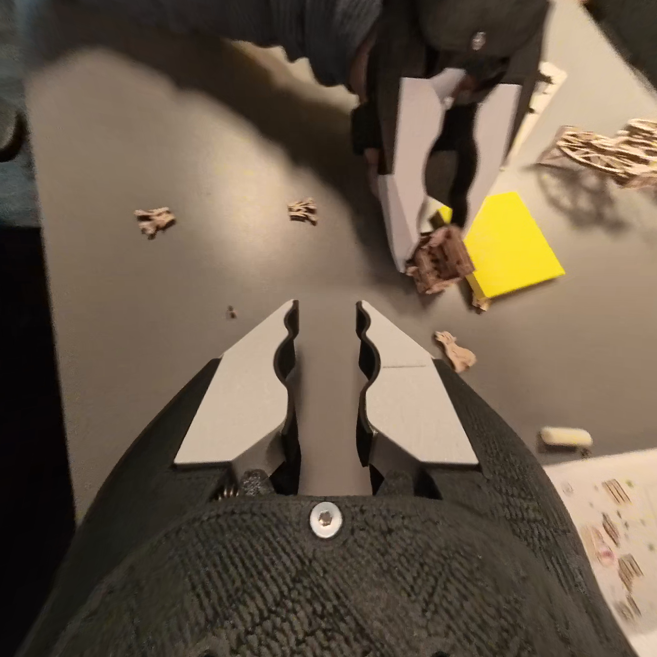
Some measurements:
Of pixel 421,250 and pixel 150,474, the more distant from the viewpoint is pixel 421,250.
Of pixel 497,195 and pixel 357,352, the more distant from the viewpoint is pixel 497,195.
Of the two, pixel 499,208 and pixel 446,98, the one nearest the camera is pixel 446,98.
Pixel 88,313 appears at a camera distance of one hundred fifty-six millimetres.
